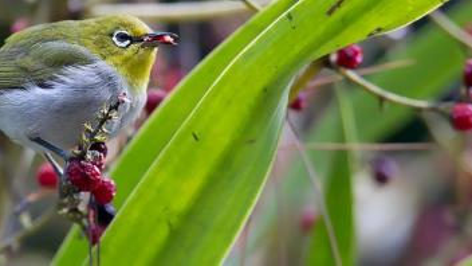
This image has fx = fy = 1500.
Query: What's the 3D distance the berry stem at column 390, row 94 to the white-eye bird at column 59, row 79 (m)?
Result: 0.157 m
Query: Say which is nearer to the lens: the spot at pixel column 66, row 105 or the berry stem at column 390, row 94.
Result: the berry stem at column 390, row 94
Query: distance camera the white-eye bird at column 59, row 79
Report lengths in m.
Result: 0.640 m
